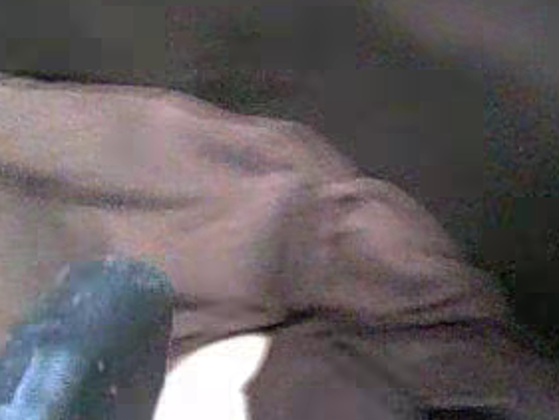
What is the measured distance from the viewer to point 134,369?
0.279 feet

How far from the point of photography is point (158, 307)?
9.4 cm

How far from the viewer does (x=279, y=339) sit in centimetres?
21.3

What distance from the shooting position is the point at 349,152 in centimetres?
22.7

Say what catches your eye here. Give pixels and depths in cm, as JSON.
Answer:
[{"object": "cloth", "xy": [319, 285], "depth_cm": 21.0}]

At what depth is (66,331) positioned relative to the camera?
0.078m

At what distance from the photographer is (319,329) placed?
20.9 centimetres

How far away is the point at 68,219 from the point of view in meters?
0.209

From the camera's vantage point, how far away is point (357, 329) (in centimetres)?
20.6
